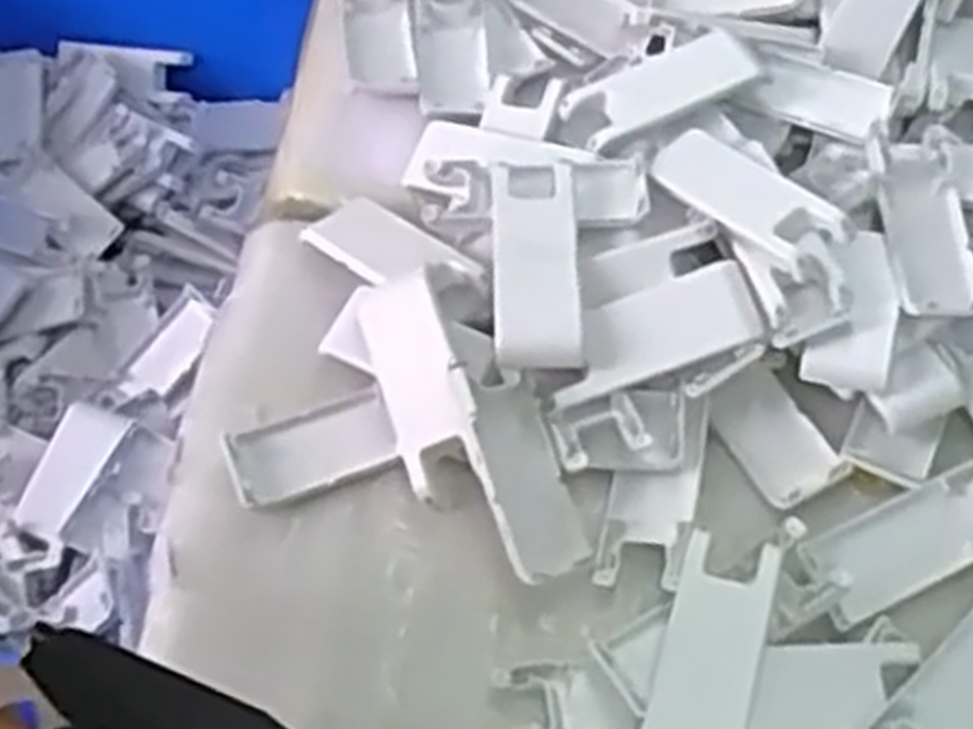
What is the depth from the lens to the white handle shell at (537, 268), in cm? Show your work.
Opposite edges: (535, 163), (540, 371)
True span across the line of sight: about 9.5 cm
Span in the image = sqrt((540 - 535)^2 + (371 - 163)^2) = 208 px
Focal length: about 1320 px
Distance = focal length * true span / span in the image = 1320 * 9.5 / 208 = 60.3 cm
